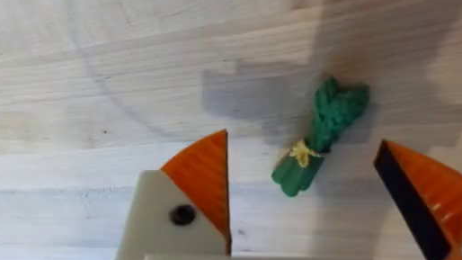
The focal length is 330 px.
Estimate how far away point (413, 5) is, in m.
0.197
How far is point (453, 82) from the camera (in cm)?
21.3
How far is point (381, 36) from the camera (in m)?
0.209
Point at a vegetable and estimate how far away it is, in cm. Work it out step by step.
Position in the image: (318, 138)
Opposite edges: (289, 196), (348, 85)
Size in the image = √((348 − 289)² + (196 − 85)²) = 126 px
Physical size ≈ 9.4 cm
Distance from the camera = focal length × physical size ÷ size in the image = 330 × 9.4 ÷ 126 = 24.6 cm
